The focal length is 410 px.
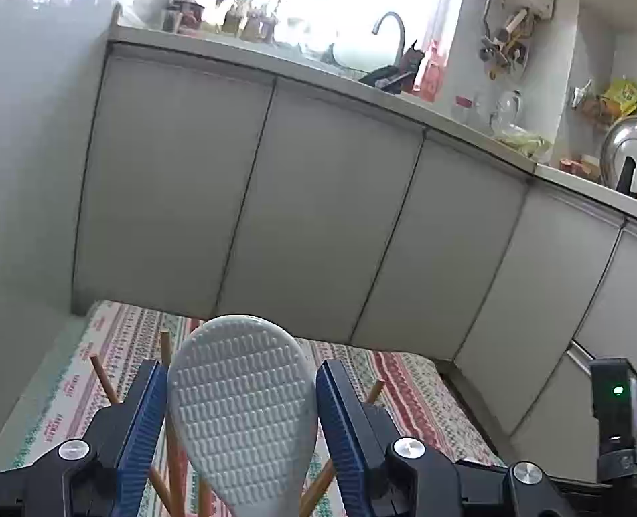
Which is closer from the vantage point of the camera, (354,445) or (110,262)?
(354,445)

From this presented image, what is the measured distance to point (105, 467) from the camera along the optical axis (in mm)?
67

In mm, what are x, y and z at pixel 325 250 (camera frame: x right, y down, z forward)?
(18, -21, 1081)

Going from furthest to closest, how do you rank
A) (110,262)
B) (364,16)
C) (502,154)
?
1. (364,16)
2. (502,154)
3. (110,262)

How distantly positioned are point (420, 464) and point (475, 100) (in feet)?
5.678

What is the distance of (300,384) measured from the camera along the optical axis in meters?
0.119

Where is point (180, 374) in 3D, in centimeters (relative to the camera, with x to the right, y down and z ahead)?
(-4.0, 3.5, 11.3)

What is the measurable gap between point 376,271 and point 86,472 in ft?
3.592

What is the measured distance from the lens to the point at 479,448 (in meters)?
0.550

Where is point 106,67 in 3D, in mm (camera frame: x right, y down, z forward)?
(-473, -456, 788)

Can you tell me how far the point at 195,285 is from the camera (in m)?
1.042

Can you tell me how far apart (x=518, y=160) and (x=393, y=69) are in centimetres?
48.6

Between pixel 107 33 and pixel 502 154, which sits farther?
pixel 502 154

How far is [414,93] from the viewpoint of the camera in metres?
1.563

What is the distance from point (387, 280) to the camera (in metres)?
1.159

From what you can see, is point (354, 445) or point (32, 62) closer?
point (354, 445)

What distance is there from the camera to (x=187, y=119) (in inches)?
34.75

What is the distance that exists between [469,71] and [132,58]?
4.377ft

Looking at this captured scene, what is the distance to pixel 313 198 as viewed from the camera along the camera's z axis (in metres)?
1.022

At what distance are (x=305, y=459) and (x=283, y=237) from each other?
945mm

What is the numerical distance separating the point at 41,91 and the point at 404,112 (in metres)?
0.810

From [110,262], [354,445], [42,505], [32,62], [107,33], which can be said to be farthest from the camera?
[110,262]

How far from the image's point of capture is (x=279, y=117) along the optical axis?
0.929 metres
